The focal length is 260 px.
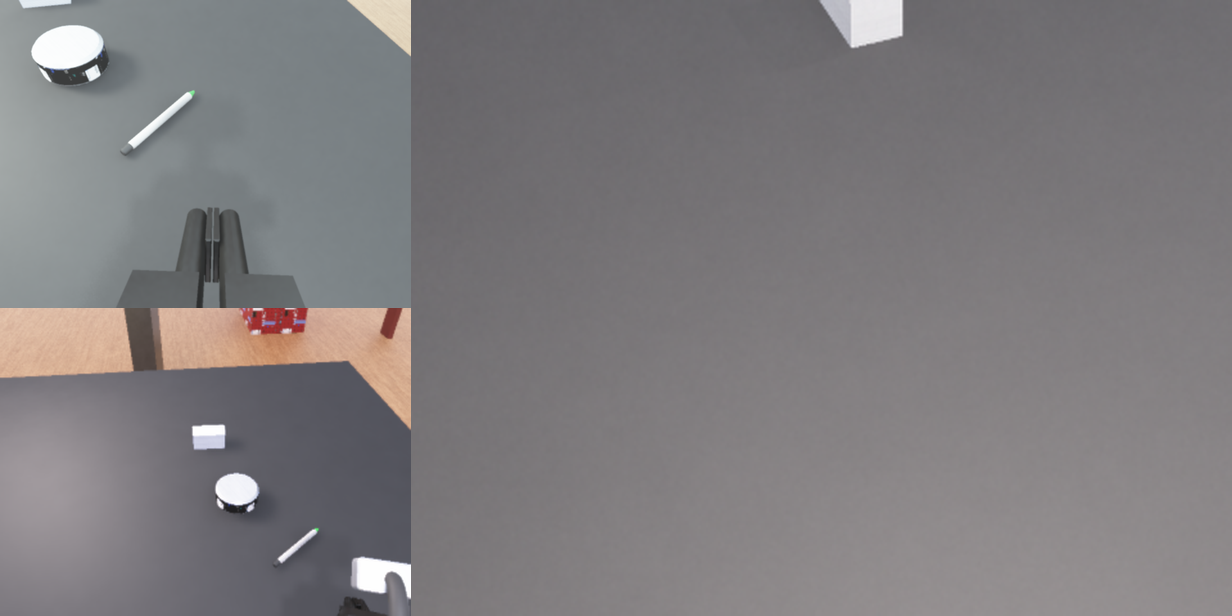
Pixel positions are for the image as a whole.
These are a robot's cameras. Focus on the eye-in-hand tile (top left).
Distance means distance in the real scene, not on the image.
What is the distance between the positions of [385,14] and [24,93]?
2.395 metres

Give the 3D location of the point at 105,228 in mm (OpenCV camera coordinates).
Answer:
(-91, 68, 236)

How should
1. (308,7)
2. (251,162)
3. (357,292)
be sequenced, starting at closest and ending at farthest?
1. (357,292)
2. (251,162)
3. (308,7)

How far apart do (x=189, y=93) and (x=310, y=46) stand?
0.216m

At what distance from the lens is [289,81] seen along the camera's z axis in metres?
0.352

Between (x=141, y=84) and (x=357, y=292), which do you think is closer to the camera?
(x=357, y=292)

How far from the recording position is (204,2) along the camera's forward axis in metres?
0.455

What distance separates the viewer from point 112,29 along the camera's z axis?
40.1cm

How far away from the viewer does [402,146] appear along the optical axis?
299 mm

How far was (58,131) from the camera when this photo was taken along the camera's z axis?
0.293 m

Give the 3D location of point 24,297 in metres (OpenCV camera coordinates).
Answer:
(-0.143, 0.113, 0.205)

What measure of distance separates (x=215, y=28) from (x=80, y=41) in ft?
0.664

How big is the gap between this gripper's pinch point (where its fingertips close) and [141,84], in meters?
0.267

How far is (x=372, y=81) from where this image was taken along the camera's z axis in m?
0.359

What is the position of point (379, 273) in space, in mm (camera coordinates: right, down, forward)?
(151, 104, 224)

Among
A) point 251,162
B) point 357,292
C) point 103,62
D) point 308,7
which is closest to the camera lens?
point 357,292

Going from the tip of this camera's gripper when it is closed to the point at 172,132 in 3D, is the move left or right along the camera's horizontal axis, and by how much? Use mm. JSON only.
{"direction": "left", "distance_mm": 41}

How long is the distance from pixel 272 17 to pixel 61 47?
328mm

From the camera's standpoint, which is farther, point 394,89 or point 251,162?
point 394,89

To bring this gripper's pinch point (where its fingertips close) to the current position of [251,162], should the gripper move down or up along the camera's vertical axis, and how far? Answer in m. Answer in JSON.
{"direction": "up", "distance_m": 0.023}

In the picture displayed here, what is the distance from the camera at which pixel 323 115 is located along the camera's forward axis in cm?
32.1

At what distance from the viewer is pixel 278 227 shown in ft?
0.796

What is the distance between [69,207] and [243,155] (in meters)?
0.181

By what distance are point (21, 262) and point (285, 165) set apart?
0.858 ft

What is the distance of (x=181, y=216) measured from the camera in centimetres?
24.5

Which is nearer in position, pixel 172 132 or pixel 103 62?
pixel 172 132

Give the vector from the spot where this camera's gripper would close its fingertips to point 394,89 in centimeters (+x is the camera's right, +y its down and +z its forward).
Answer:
(25.3, -12.0, 23.5)
